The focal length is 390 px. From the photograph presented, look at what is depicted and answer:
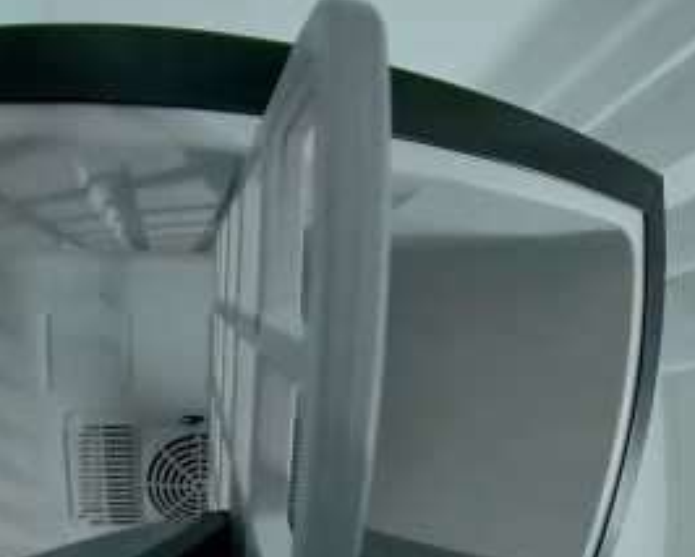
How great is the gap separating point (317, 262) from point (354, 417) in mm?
23

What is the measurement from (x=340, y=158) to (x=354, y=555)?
0.06m

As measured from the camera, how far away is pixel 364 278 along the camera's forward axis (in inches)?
2.27

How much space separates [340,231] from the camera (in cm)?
5.7

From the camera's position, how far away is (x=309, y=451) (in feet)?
0.18

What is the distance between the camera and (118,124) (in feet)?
0.30

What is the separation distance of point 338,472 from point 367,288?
1.11 inches

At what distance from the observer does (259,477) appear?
0.09 metres

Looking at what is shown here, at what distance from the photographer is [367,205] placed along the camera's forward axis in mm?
58

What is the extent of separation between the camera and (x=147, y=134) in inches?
3.79

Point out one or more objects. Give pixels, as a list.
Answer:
- vent (139,469)

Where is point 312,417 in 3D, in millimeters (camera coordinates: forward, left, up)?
(56, 5, -21)

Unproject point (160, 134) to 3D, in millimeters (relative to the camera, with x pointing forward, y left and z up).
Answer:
(97, 49, 41)

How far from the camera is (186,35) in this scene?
0.09 metres

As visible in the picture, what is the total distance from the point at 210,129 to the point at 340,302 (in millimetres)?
71
